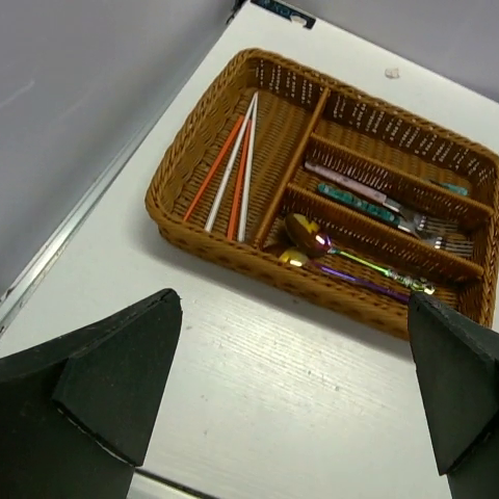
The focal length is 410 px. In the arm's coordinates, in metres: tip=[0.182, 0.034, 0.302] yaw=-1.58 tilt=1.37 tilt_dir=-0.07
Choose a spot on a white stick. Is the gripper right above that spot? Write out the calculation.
White stick: pixel (235, 151)
Where the gripper would land: (222, 401)
Gap right in the picture: about -0.016 m, ignoring height (the point only appears right of the landing spot because of the viewpoint)
Gap up in the picture: about 0.297 m
Picture right, in the arm's axes = (cos(yaw), sin(yaw)) = (cos(-1.58), sin(-1.58)) = (-0.009, -1.000)
Picture up, in the arm's axes = (-sin(yaw), cos(yaw)) = (1.000, -0.009)
Move = gap right * picture right + gap up * picture up = -0.016 * (-0.009, -1.000) + 0.297 * (1.000, -0.009) = (0.297, 0.013) m
New position = tip + move = (0.182, 0.034) + (0.297, 0.013) = (0.479, 0.047) m
Length of the move = sqrt(0.297^2 + 0.013^2) = 0.297 m
Lined up (within 0.02 m)? 0.297 >= 0.02, so no
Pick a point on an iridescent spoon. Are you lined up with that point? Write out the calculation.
Iridescent spoon: pixel (347, 274)
Where the gripper would land: (222, 401)
Gap right in the picture: about 0.129 m
Gap up in the picture: about 0.144 m
Picture right, in the arm's axes = (cos(yaw), sin(yaw)) = (cos(-1.58), sin(-1.58)) = (-0.009, -1.000)
Picture up, in the arm's axes = (-sin(yaw), cos(yaw)) = (1.000, -0.009)
Move = gap right * picture right + gap up * picture up = 0.129 * (-0.009, -1.000) + 0.144 * (1.000, -0.009) = (0.143, -0.130) m
New position = tip + move = (0.182, 0.034) + (0.143, -0.130) = (0.325, -0.096) m
Length of the move = sqrt(0.143^2 + (-0.130)^2) = 0.193 m
Lined up (within 0.02 m)? 0.193 >= 0.02, so no
